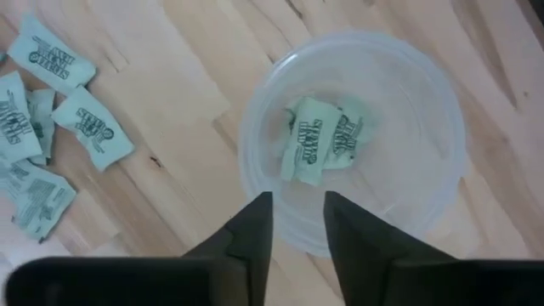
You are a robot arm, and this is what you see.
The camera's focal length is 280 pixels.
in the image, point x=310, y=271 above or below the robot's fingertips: Below.
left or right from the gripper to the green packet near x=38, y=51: Left.
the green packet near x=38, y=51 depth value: 20.6 centimeters.
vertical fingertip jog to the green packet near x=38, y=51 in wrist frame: Up by 5.6 centimeters.
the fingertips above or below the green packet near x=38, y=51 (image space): Below.
